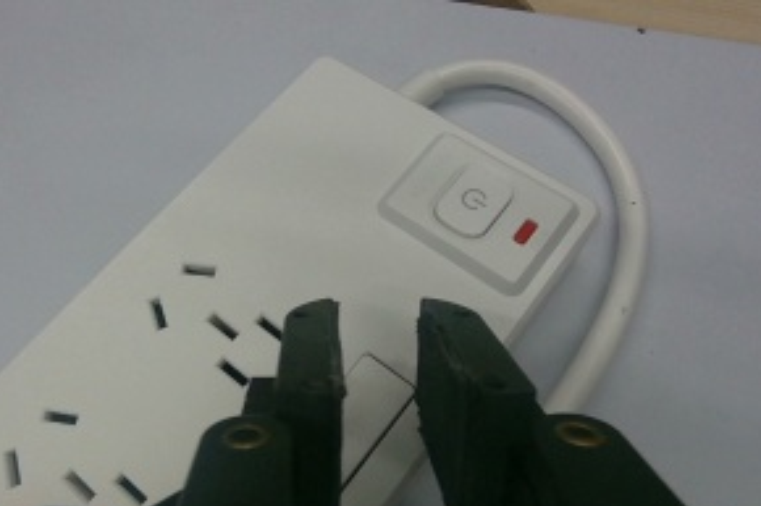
I need the power button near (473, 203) at the power strip. Do I move it left or right in the picture?
A. left B. right
A.
Which side is the power strip on compared to the small red indicator in the image, right or left?
A. left B. right
A.
